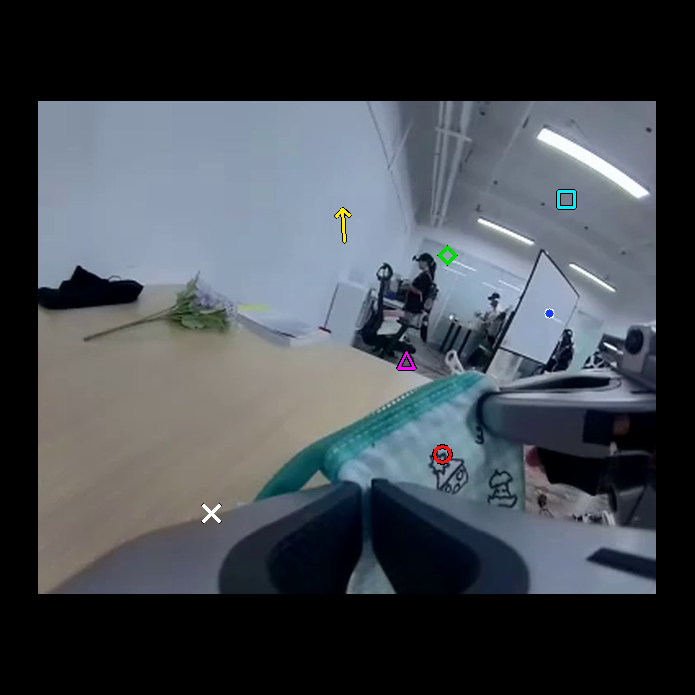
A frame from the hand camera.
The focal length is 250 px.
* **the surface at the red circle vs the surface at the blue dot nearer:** the surface at the red circle
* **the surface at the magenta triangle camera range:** 345 cm
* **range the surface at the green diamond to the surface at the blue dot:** 323 cm
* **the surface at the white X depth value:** 17 cm
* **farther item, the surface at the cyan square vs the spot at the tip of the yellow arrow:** the surface at the cyan square
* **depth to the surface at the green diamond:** 474 cm
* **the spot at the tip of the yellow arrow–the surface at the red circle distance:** 199 cm
